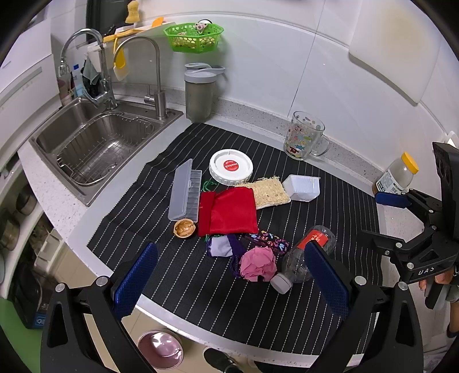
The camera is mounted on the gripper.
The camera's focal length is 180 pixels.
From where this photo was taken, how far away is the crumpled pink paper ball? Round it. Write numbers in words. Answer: Twenty-four centimetres.
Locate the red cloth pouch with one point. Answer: (227,215)
